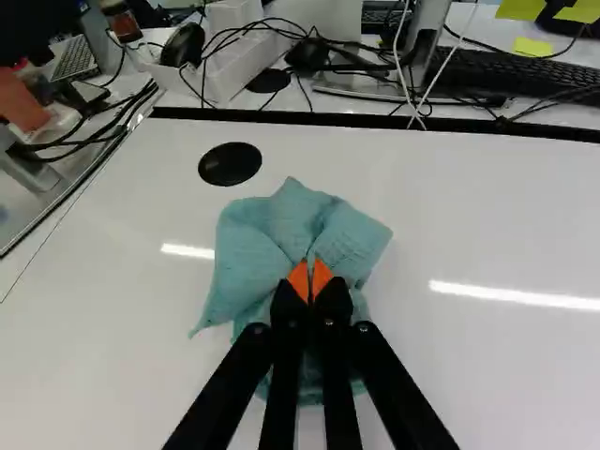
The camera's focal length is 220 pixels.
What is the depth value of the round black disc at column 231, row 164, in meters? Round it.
0.31 metres
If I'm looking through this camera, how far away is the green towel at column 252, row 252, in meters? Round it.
0.20 metres
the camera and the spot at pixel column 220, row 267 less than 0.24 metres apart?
yes
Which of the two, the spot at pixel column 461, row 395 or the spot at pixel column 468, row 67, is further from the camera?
the spot at pixel column 468, row 67
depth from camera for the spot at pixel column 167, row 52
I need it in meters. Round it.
0.38 metres
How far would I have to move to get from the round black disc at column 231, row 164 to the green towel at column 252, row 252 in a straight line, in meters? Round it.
0.17 metres
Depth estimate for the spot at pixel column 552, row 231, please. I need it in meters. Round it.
0.24 metres
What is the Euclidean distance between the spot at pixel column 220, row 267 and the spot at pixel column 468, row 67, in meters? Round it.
0.47 metres
